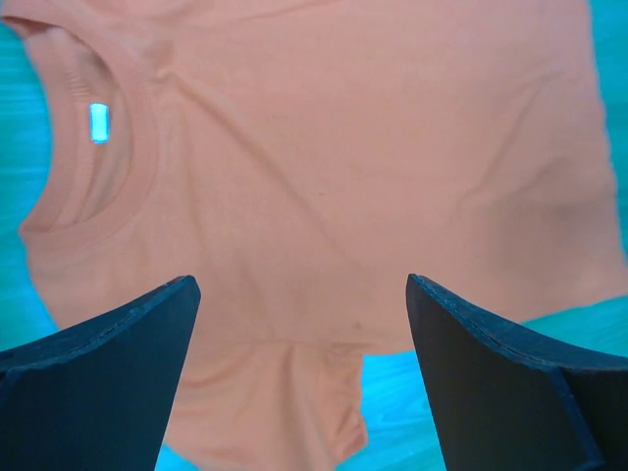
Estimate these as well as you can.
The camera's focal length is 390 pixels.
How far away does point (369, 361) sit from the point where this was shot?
Roughly 35.5 centimetres.

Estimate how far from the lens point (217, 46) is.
Roughly 32.1 centimetres.

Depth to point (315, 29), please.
Roughly 35.3 centimetres.

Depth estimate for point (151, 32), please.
Roughly 30.4 centimetres.

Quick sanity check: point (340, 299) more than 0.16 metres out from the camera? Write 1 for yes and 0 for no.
1

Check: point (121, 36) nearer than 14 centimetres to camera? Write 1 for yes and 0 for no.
0

